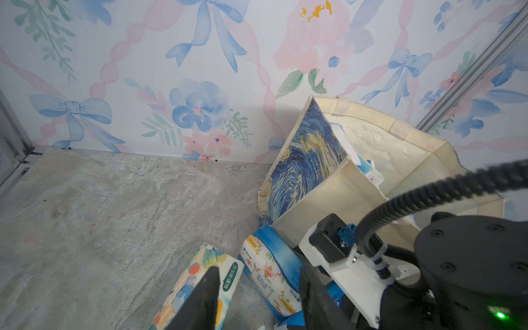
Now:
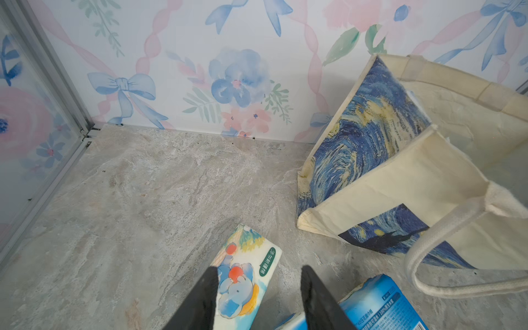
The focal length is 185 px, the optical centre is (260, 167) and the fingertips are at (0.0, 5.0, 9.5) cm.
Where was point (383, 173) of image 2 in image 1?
[320, 193]
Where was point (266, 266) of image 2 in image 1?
[229, 280]
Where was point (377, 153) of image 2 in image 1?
[316, 176]
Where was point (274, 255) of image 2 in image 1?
[237, 269]
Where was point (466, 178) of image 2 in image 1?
[373, 196]
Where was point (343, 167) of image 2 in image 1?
[293, 187]
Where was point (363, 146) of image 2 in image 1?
[306, 170]
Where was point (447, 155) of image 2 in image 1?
[360, 178]
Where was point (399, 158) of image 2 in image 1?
[330, 181]
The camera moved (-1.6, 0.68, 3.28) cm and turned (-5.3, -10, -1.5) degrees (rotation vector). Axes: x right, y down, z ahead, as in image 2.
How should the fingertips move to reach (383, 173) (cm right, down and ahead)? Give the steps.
In image 1: (320, 193)
Lens distortion: small
With the camera's turn undone = (320, 193) rotated by (5.3, 10, 1.5) degrees = (357, 179)
Parallax in x = 357 - 383 = -26 px
Pixels from centre = 357 - 260 = 97 px
Depth = (focal length * move right - pixels from centre * move ahead) / parallax = (185 * (-1.6) - 97 * 3.28) / (-26) = (-296 - 318.16) / (-26) = -614.16 / (-26) = 23.6 cm
Right of the camera = (x - centre x) * depth / focal length = (383 - 260) * 23.6 / 185 = 15.7 cm
Down from the camera = (y - centre y) * depth / focal length = (173 - 167) * 23.6 / 185 = 0.8 cm
From the fingertips = (right, down, depth) - fingertips = (15.7, 0.8, 23.6) - (0.0, 5.0, 9.5) = (15.7, -4.2, 14.1) cm
Would closing now pinch that exact spot? no
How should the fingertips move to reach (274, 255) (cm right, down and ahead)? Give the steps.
In image 1: (237, 269)
Lens distortion: small
With the camera's turn undone = (237, 269) rotated by (5.3, 10, 1.5) degrees = (267, 247)
Parallax in y = 247 - 255 = -8 px, too small to triangulate
Depth by eye ~ 30.4 cm
Right of the camera ~ 2.4 cm
Down from the camera ~ 13.4 cm
From the fingertips = (right, down, depth) - fingertips = (2.4, 13.4, 30.4) - (0.0, 5.0, 9.5) = (2.4, 8.4, 20.9) cm
Would closing now pinch that exact spot? no
